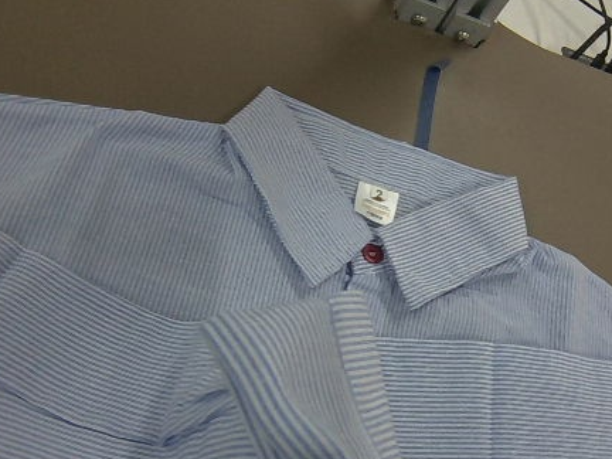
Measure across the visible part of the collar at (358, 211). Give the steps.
Real size ≈ 15.4 cm
Edge pixels: (248, 171), (498, 263)
Size in the image = √((498 - 248)² + (263 - 171)²) = 266 px
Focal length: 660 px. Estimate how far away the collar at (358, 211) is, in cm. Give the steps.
Depth = focal length × real size / size in the image = 660 × 15.4 / 266 = 38.2 cm
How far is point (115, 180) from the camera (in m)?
0.34
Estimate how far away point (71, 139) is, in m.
0.34
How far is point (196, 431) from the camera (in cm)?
29.8
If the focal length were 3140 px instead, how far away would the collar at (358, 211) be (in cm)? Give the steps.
Depth = focal length × real size / size in the image = 3140 × 15.4 / 266 = 181.8 cm
